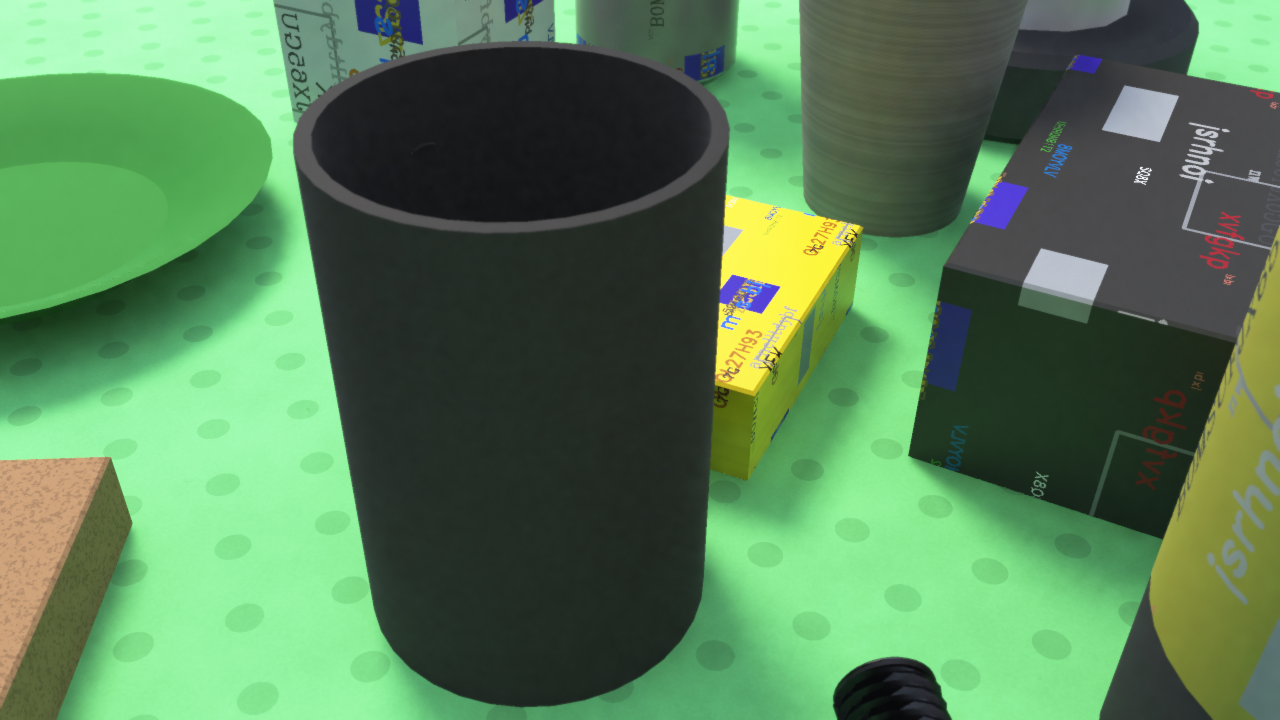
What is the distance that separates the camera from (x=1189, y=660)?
196 mm

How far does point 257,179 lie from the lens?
37.4 centimetres

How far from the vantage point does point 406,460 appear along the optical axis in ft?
0.69

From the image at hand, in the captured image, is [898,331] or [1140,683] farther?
[898,331]

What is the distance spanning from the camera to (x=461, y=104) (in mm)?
238

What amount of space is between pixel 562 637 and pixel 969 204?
243 mm

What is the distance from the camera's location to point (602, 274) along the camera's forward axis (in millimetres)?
186

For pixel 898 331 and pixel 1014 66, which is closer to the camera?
pixel 898 331

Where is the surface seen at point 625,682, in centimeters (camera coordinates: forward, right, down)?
(24.7, -0.3, 6.6)

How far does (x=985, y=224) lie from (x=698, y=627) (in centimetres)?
11.5

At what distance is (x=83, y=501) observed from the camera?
0.844 feet

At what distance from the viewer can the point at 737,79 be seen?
492mm

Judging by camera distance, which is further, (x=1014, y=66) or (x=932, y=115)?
(x=1014, y=66)

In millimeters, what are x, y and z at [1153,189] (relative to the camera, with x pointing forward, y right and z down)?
(299, 127, -42)

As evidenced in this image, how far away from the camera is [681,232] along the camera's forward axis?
193mm

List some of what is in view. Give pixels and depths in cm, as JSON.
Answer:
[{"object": "mug", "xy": [523, 353], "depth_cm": 19.1}]

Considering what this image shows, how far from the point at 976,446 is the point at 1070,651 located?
56 millimetres

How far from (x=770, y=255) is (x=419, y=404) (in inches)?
5.97
